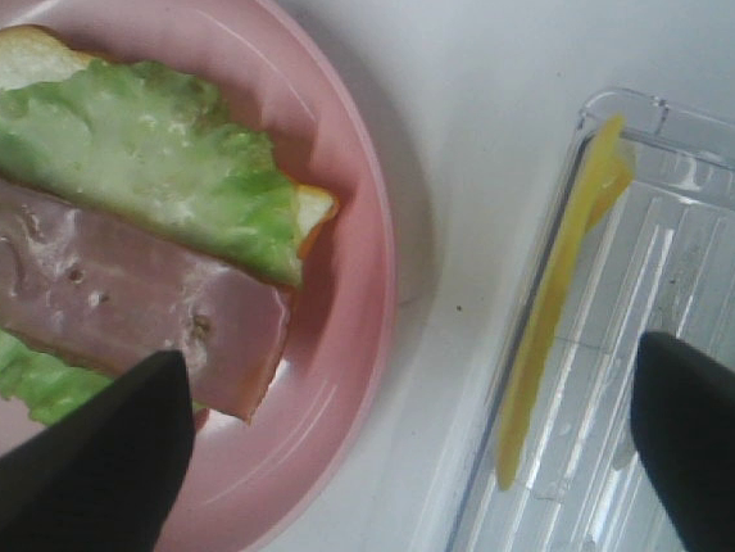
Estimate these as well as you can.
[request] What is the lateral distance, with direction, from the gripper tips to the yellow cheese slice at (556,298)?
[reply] I'd say 1.5 inches to the right.
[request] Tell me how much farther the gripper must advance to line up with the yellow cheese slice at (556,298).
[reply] About 1.5 inches.
